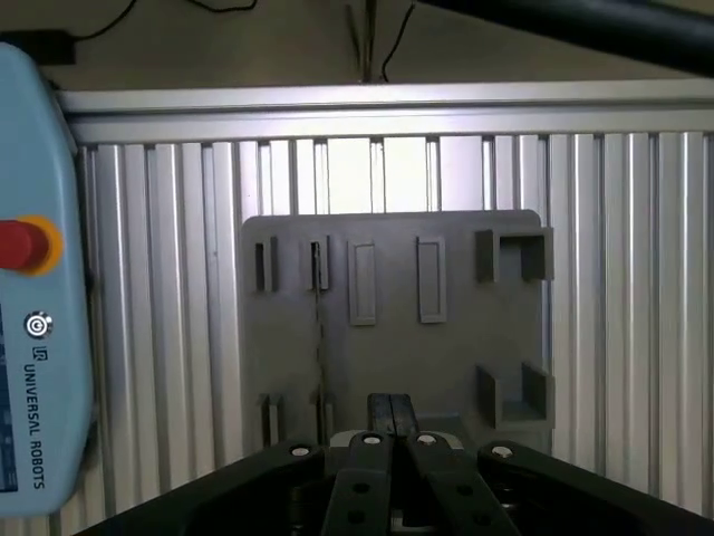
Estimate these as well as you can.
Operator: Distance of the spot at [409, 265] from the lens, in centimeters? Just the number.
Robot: 30.4
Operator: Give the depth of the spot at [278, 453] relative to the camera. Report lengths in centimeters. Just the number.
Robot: 9.9
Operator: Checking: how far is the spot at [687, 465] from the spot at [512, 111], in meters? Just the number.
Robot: 0.291
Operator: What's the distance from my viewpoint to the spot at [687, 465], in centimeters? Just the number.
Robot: 32.2
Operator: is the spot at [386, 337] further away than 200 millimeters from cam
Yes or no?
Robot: Yes.
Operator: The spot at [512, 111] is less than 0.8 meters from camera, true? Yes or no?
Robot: Yes.
